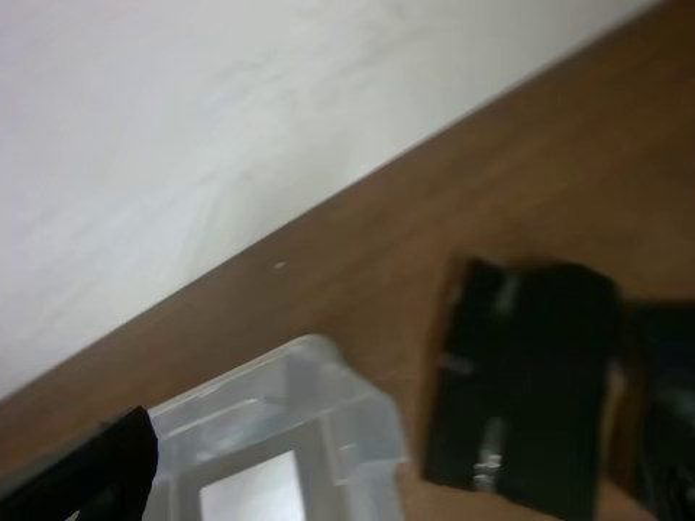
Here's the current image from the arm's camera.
Looking through the camera, the spot at pixel [375, 184] is about five hundred sixty-two millimetres away.
The segment joining the spot at pixel [375, 184] and the spot at pixel [419, 229] has a length of ninety-two millimetres.
Relative to the camera, the spot at pixel [419, 229] sits at a depth of five hundred four millimetres.
